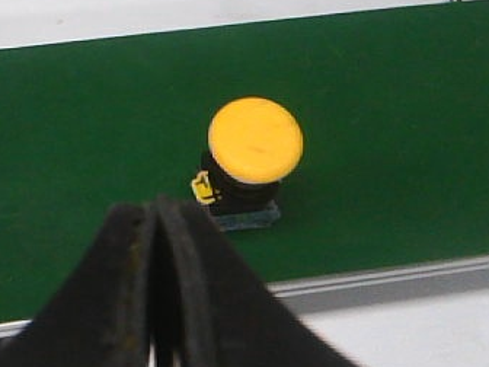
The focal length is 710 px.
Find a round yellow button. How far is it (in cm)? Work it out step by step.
Location: (255, 136)
Edge pixels: (222, 107), (287, 172)
Span in the image = √((287 − 222)² + (172 − 107)²) = 92 px
True span ≈ 4.0 cm
Distance from the camera = focal length × true span ÷ span in the image = 710 × 4.0 ÷ 92 = 30.9 cm
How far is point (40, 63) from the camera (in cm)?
38.5
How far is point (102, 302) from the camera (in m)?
0.08
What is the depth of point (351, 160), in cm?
36.1
